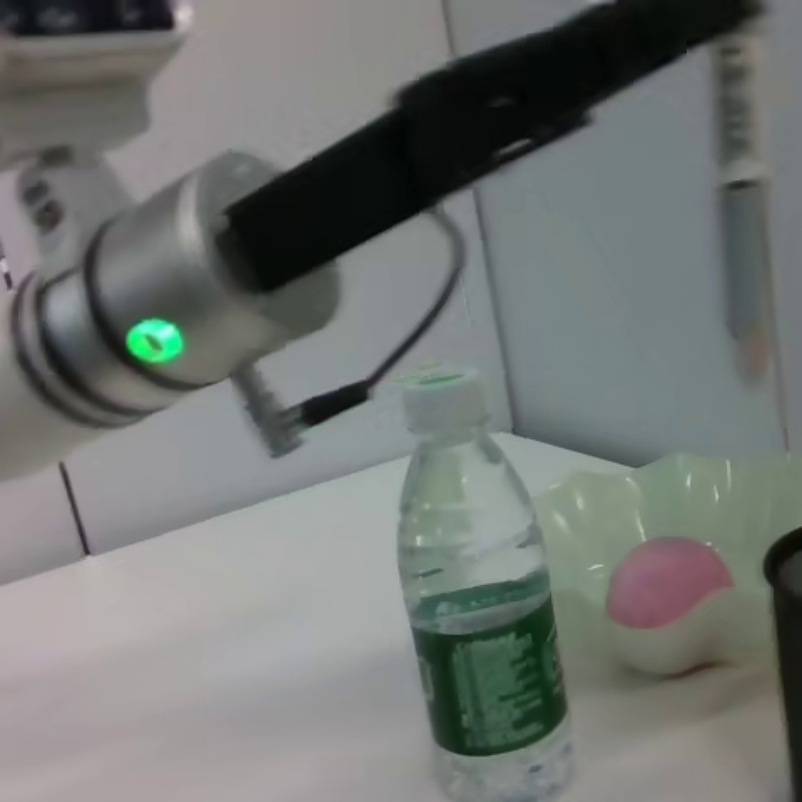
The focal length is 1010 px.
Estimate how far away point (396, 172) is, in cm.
29.6
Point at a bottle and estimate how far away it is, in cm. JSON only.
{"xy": [472, 550], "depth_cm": 38.9}
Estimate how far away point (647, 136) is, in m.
0.722
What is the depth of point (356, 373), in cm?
93.5
